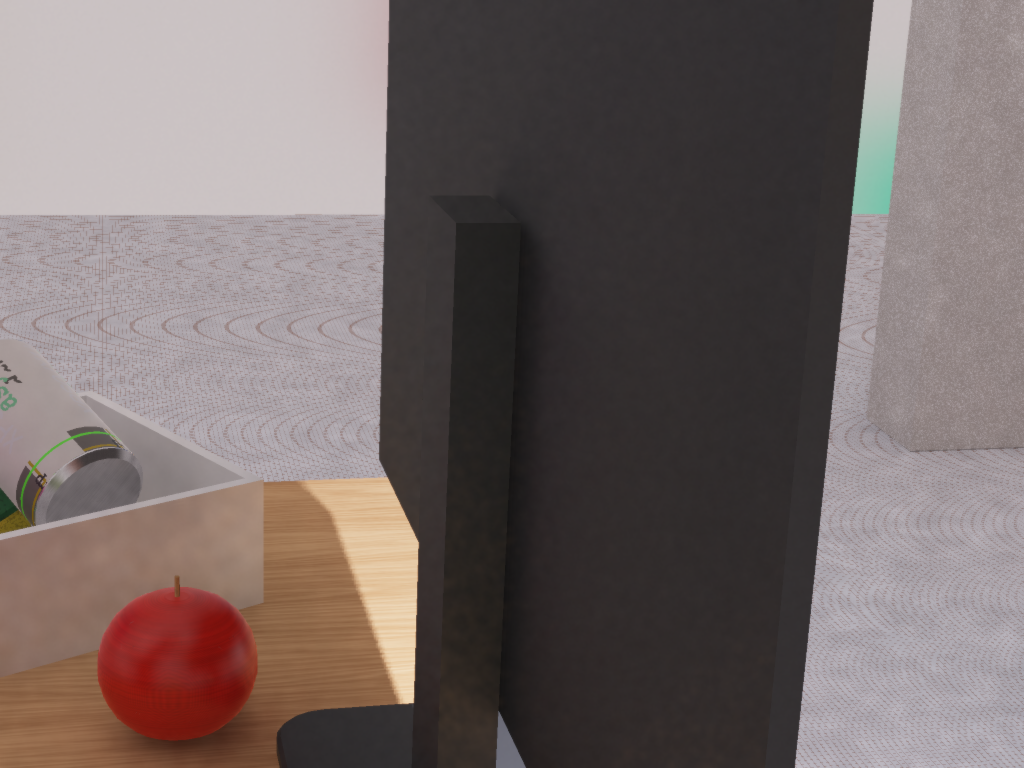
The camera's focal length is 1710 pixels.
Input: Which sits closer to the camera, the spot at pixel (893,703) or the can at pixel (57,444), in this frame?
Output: the can at pixel (57,444)
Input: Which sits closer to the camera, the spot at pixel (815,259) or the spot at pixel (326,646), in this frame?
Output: the spot at pixel (815,259)
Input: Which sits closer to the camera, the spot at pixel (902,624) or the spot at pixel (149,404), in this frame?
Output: the spot at pixel (902,624)
